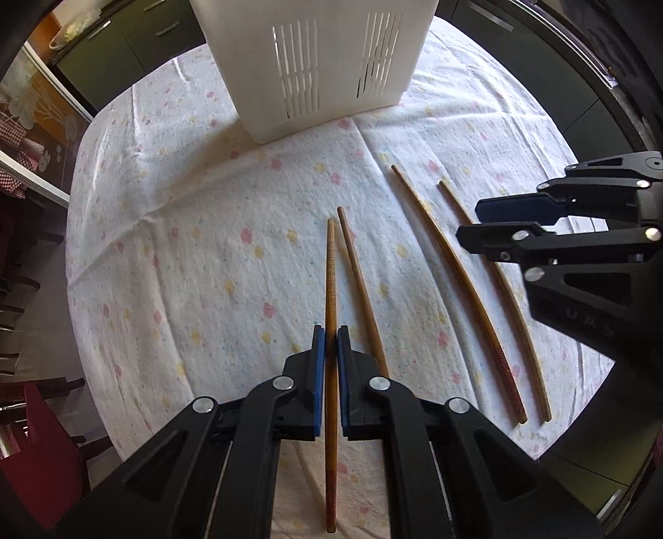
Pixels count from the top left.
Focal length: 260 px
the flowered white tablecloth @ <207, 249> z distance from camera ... 15.9 cm.
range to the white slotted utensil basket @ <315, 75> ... 12.4 cm.
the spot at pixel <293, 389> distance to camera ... 7.7 cm.
